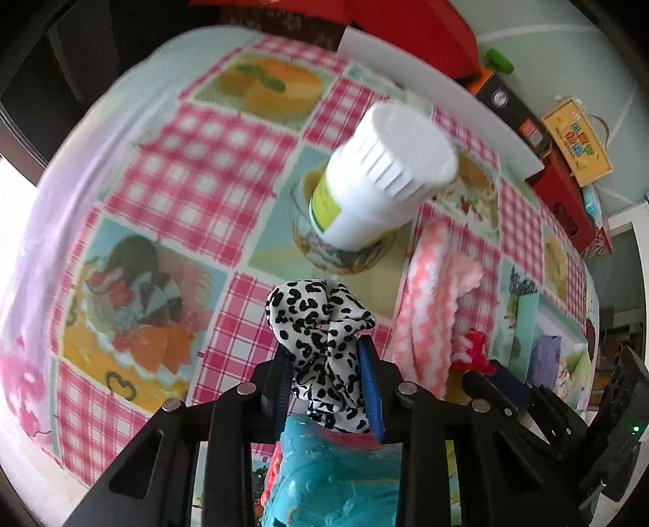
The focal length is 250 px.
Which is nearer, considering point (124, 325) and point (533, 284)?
point (124, 325)

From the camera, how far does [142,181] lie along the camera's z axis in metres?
0.139

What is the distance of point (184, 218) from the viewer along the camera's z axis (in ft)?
0.486

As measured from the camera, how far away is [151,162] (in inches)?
5.64

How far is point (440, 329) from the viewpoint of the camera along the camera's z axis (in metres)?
0.153

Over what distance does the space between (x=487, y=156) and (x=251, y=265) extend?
0.325m

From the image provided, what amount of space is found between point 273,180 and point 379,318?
0.418 feet

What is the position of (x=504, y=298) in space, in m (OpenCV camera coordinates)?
(0.196, 0.022, 0.218)

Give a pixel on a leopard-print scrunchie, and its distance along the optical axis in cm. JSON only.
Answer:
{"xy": [320, 320], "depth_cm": 11.1}

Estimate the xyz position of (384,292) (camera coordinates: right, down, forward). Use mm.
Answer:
(46, 10, 181)

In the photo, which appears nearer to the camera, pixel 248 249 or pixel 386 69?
pixel 248 249

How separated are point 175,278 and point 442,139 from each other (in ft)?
0.567

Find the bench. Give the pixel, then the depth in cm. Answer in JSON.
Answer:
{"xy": [194, 170], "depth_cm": 15.4}

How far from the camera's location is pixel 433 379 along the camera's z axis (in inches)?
5.73

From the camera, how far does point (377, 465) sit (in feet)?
0.271

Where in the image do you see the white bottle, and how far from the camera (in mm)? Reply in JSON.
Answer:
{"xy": [385, 178], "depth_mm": 94}

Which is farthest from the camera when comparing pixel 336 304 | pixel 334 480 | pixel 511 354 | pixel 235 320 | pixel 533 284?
pixel 533 284

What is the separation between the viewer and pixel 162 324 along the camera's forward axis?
133mm

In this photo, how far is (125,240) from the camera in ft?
0.428

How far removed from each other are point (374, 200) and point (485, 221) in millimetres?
197
